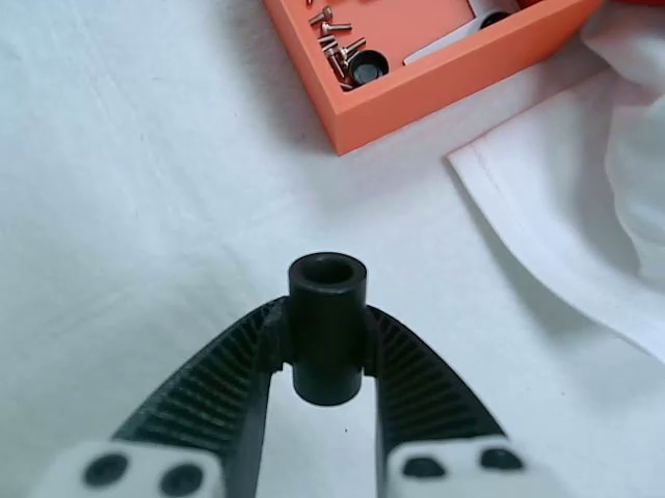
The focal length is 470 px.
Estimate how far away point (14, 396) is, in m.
0.19
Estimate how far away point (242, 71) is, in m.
0.20
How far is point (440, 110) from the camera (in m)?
0.20
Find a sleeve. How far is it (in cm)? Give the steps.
Position in the image: (326, 357)
Edges: (328, 253), (328, 405)
Apparent size = 405 - 253 = 152 px
Actual size ≈ 4.3 cm
Depth = focal length · actual size / apparent size = 470 · 4.3 / 152 = 13.3 cm
